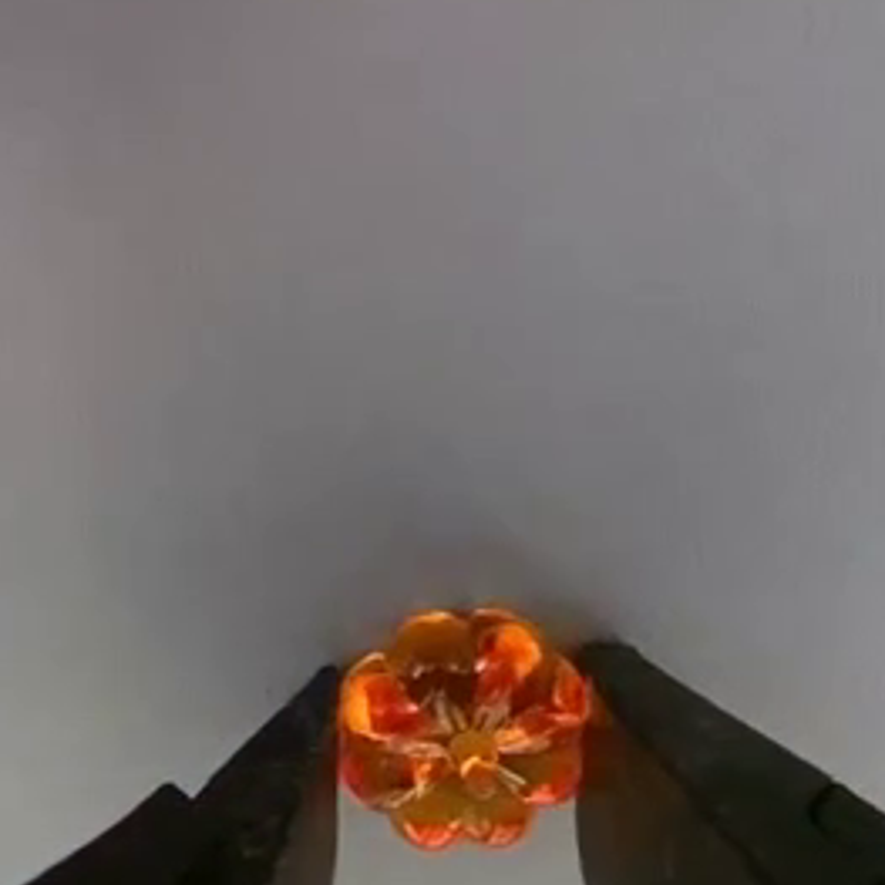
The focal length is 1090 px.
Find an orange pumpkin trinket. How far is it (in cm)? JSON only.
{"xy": [462, 725], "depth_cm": 9.8}
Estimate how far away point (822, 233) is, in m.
0.089
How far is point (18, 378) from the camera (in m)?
0.093
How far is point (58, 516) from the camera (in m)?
0.097
